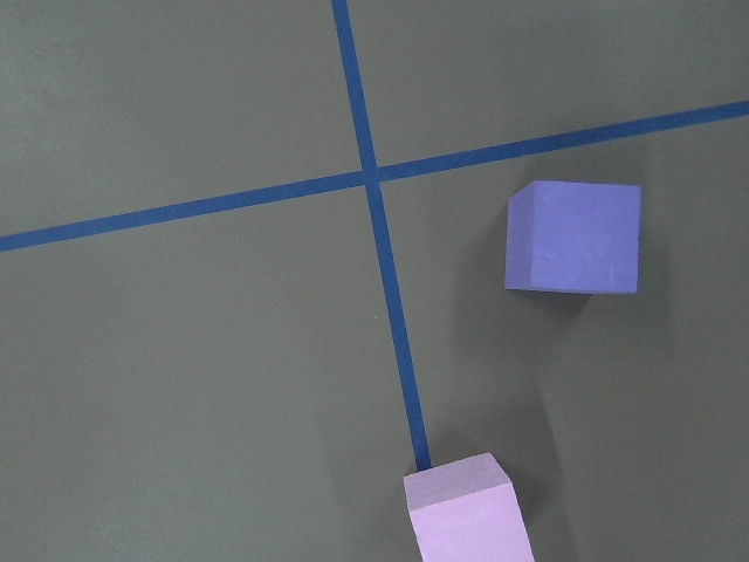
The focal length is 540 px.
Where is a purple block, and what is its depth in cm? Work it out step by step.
Position in the image: (572, 235)
Endpoints: (507, 234), (639, 240)
Span in the image = sqrt((639 - 507)^2 + (240 - 234)^2) = 132 px
Real span: about 7.8 cm
Distance = focal length * real span / span in the image = 540 * 7.8 / 132 = 31.9 cm
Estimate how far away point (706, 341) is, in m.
0.363
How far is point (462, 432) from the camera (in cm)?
36.3
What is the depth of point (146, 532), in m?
0.362
